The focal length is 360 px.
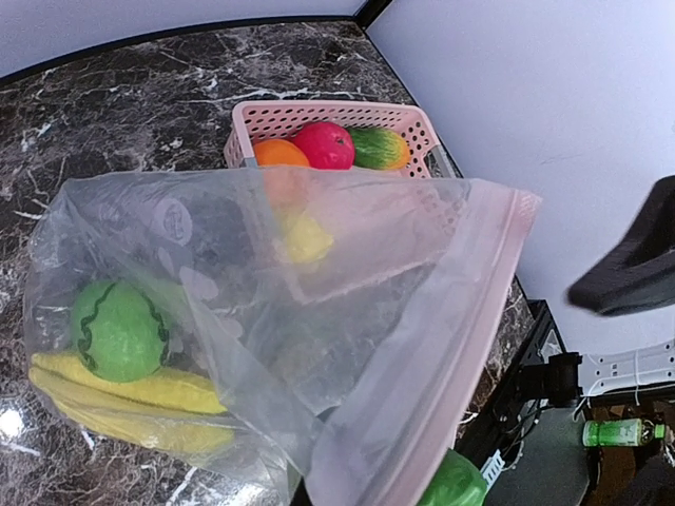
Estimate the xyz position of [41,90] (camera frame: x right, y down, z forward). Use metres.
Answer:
(-0.331, -0.190, 0.296)

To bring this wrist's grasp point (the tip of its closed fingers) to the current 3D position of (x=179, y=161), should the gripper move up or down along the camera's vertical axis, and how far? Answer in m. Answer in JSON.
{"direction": "up", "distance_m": 0.157}

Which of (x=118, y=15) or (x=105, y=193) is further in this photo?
(x=118, y=15)

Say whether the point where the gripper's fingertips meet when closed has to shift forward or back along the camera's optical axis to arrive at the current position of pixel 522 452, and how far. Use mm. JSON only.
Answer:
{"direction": "back", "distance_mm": 19}

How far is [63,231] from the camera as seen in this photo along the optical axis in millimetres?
287

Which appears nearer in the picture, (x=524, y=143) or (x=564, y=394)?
(x=564, y=394)

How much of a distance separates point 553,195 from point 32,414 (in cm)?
81.6

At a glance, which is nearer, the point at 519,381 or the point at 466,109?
the point at 519,381

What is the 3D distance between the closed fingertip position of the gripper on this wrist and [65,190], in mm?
354

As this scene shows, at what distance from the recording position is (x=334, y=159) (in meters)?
0.40

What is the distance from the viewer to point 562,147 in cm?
53.2

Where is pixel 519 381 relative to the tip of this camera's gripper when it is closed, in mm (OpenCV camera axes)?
(327, 164, 447)

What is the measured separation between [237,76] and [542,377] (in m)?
0.65

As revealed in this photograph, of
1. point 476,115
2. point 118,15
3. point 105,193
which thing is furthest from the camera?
point 476,115

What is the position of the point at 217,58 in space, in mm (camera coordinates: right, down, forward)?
(-152, -269, 432)

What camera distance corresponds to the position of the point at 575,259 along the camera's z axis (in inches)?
23.56

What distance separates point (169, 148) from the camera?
36.7 centimetres

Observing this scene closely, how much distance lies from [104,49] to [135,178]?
20.3 cm

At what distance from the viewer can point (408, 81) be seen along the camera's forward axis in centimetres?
68.8

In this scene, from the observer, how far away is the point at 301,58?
512 millimetres

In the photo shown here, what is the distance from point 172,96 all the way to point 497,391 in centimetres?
64.6

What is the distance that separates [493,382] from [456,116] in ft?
1.64

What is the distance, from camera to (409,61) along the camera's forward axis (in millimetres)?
663

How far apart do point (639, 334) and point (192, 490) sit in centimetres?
81.8

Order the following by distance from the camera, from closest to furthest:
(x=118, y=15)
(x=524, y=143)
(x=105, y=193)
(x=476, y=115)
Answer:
(x=105, y=193) → (x=118, y=15) → (x=524, y=143) → (x=476, y=115)

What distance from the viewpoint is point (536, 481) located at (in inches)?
2.56

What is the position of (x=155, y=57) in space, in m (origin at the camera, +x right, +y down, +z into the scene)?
(-0.224, -0.255, 0.384)
